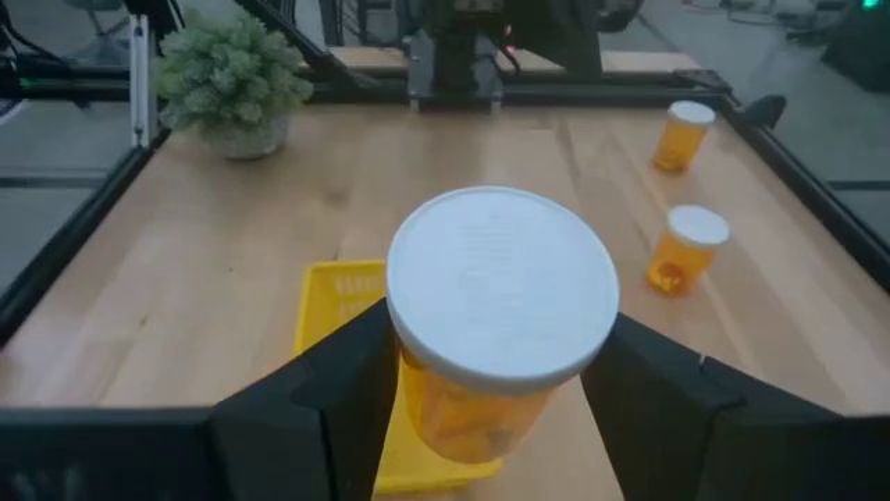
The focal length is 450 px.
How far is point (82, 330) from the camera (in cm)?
33.5
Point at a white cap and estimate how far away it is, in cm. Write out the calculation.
Location: (501, 284)
Opposite edges: (388, 290), (618, 290)
Apparent size = 618 − 388 = 230 px
Real size ≈ 4.2 cm
Distance from the camera = focal length × real size / apparent size = 450 × 4.2 / 230 = 8.2 cm
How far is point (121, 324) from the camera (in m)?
0.34
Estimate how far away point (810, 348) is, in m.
0.34
